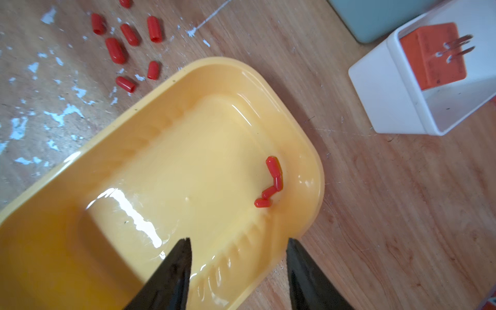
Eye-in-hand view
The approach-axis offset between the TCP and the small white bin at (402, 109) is 13 cm.
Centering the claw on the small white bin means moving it 18 cm to the right and 4 cm up.
